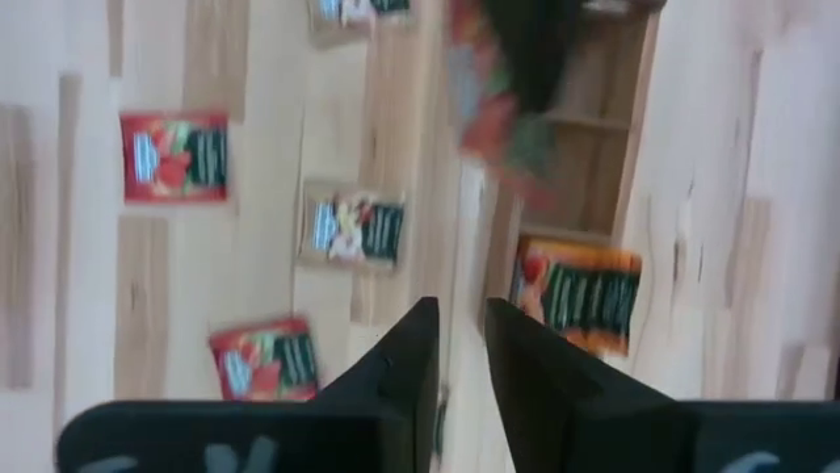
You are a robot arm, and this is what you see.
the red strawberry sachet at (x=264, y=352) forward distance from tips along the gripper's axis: 7 inches
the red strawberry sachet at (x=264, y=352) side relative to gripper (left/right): left
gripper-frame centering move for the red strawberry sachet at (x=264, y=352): 5 inches left, then 5 inches down
